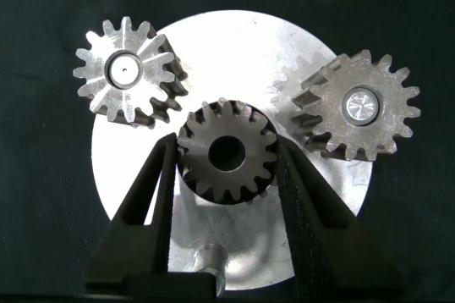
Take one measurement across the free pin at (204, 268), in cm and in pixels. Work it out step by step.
Actual span ≈ 1.4 cm
Endpoints: (194, 268), (225, 269)
Span in pixels = √((225 - 194)² + (269 - 268)²) = 31 px
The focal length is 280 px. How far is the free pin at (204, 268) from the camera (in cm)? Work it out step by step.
Distance = focal length × actual span / span in pixels = 280 × 1.4 / 31 = 12.6 cm
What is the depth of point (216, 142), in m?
0.121
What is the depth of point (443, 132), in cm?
13.4
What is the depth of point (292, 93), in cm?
13.0
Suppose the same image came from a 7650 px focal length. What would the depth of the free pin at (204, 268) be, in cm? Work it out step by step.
Distance = focal length × actual span / span in pixels = 7650 × 1.4 / 31 = 345.5 cm
